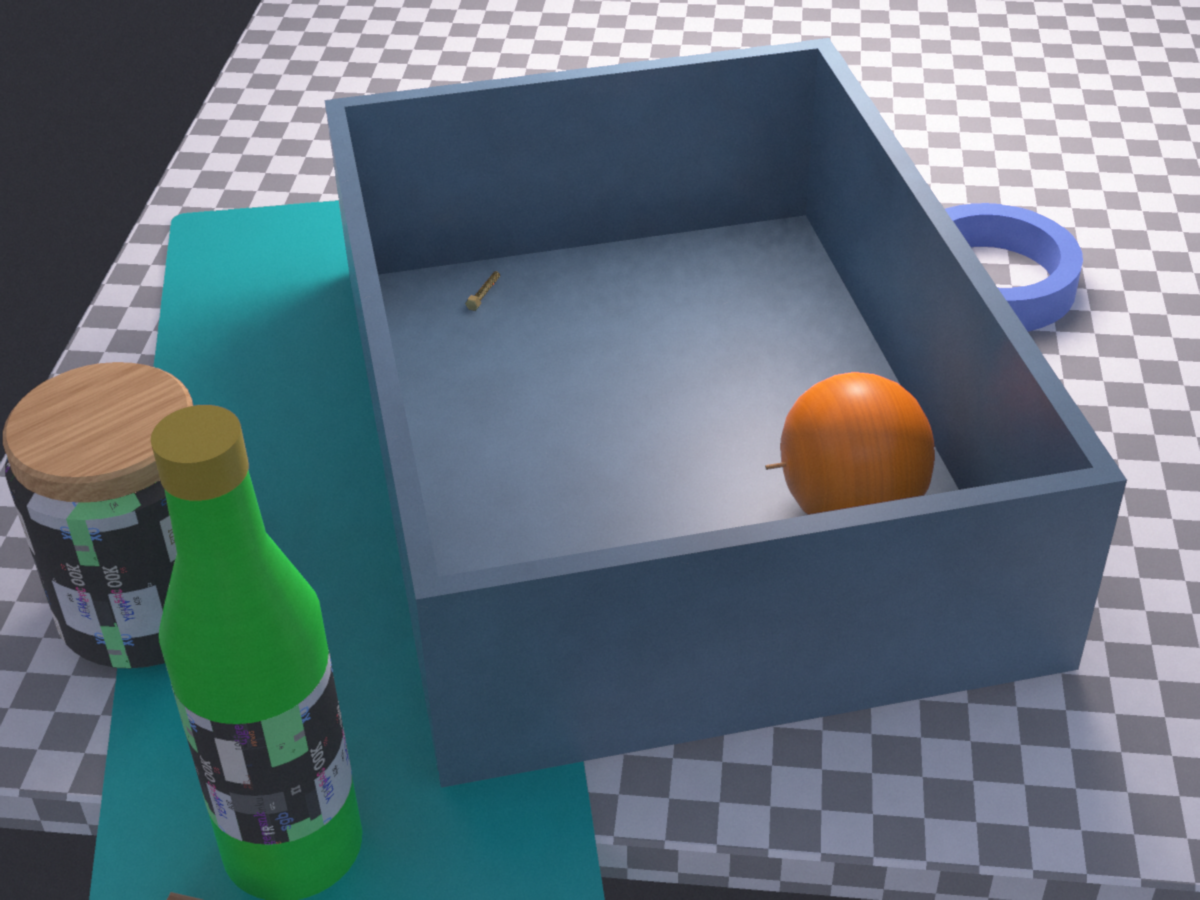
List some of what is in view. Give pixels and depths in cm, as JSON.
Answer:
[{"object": "bolt", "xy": [477, 298], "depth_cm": 99.1}]

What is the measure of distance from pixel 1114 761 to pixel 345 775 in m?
0.337

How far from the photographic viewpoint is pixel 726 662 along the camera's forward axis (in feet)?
2.370

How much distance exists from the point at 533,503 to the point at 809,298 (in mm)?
237

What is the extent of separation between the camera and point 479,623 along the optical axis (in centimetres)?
67.4

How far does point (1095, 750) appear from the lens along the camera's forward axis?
0.747 meters

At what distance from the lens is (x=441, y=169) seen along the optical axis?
38.77 inches

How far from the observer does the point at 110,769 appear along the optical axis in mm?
747

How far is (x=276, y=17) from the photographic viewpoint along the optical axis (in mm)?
1289

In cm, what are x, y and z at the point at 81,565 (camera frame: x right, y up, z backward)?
(-22.9, -5.1, -74.0)

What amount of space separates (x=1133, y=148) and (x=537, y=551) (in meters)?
0.544

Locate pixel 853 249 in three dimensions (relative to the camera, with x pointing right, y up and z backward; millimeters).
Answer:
(148, 117, -979)

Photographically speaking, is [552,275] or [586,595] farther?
[552,275]

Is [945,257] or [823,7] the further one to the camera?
[823,7]

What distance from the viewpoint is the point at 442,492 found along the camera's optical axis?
875 millimetres

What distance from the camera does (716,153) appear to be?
1019 millimetres

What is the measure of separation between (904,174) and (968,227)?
16.3 cm

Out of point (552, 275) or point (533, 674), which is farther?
point (552, 275)
